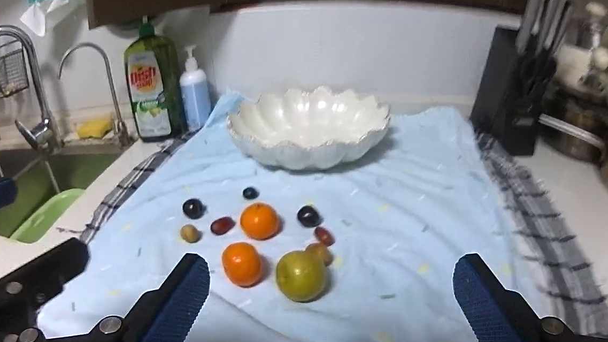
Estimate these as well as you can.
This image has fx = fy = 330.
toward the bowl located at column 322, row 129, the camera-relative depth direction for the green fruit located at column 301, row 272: farther
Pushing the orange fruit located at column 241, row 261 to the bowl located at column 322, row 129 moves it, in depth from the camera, farther
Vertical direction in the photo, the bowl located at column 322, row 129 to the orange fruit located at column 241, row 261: down.
